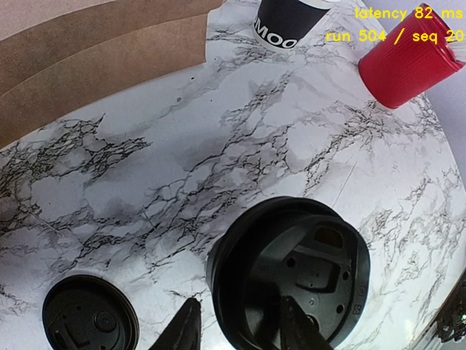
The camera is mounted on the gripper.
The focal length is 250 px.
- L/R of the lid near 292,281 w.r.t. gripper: right
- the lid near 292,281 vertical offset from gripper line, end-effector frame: up by 0.7 cm
